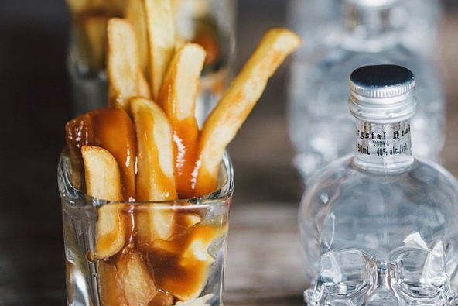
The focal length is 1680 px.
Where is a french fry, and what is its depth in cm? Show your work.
Position in the image: (238, 104)
Edges: (194, 189), (285, 29)
Size in pixels = sqrt((285 - 194)**2 + (189 - 29)**2) = 184 px
True size ~ 4.6 cm
Depth = focal length * true size / size in pixels = 1680 * 4.6 / 184 = 42.0 cm
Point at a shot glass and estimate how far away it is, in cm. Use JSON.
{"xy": [143, 291], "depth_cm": 40.8}
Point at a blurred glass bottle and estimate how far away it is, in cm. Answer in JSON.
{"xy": [351, 52], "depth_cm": 50.3}
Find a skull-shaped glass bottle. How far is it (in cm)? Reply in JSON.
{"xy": [384, 249], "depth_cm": 41.8}
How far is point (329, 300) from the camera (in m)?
0.420
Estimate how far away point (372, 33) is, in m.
0.496
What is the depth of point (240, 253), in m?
0.493
